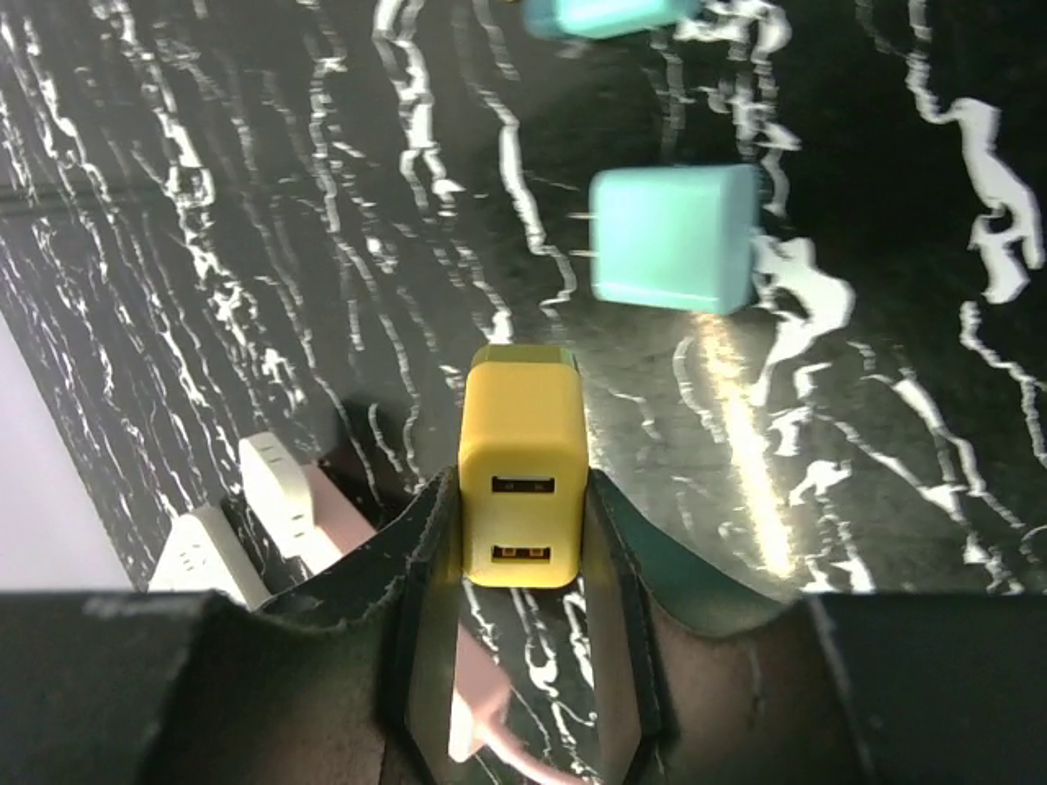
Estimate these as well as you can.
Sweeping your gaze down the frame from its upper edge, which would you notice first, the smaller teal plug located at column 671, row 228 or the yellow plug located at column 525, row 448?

the smaller teal plug

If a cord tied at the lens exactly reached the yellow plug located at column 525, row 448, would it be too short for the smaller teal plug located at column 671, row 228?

yes

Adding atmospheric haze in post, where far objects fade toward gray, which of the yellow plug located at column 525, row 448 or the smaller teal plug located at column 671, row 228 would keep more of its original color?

the yellow plug

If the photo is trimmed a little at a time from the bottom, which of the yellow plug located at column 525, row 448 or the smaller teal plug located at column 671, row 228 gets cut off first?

the yellow plug

